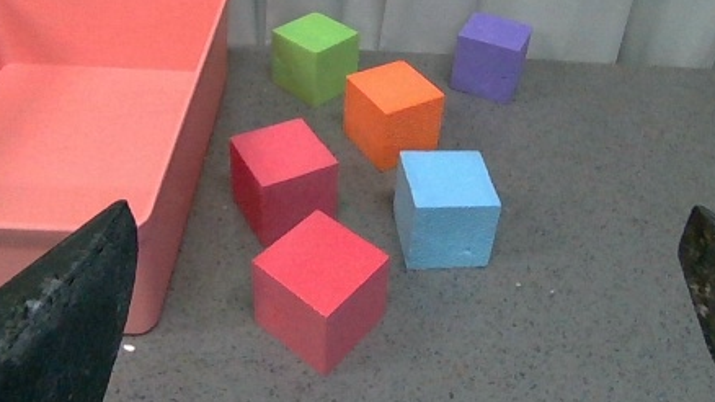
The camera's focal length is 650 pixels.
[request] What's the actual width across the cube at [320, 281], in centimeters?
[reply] 8.2
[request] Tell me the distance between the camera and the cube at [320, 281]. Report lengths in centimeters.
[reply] 37.4
